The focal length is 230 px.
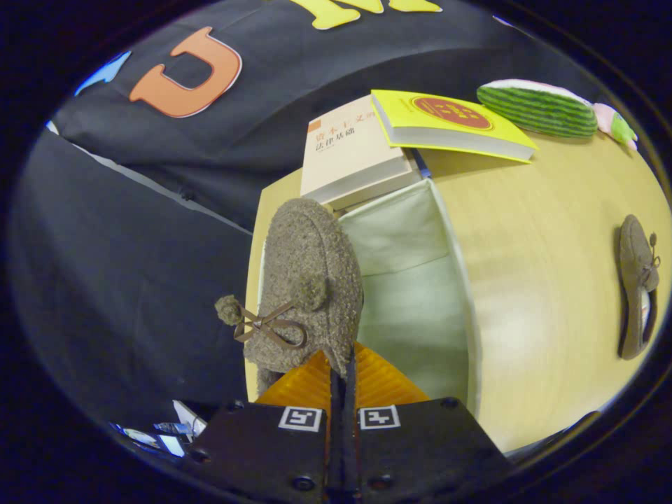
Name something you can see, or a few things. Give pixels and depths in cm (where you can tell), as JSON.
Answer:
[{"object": "light wooden table", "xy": [551, 279]}, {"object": "yellow book", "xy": [446, 122], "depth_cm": 24.0}, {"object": "thick beige book", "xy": [347, 157], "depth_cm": 31.1}, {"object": "open pale fabric storage box", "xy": [411, 279], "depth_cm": 30.6}, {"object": "green striped watermelon-slice plush", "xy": [541, 109]}]

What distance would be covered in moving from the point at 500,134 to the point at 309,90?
1.438ft

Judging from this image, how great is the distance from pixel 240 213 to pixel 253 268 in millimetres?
433

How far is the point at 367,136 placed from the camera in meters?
0.31

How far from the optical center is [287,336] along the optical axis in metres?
0.12

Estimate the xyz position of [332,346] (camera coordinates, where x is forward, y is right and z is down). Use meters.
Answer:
(0.115, -0.002, 0.060)

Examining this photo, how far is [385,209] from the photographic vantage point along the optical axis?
189 millimetres

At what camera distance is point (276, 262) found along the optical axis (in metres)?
0.15

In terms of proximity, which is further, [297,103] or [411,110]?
[297,103]

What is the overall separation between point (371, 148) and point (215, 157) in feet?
1.78

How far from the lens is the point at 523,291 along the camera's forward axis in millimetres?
213

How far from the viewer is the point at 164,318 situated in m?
0.58

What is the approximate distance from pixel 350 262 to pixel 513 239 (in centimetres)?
26.8

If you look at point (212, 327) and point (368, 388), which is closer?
point (368, 388)

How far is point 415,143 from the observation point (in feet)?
0.85

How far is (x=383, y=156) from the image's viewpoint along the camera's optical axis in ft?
0.90

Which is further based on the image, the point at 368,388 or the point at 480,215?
the point at 480,215

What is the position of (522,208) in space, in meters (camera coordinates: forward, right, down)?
(0.250, 0.286, -0.077)
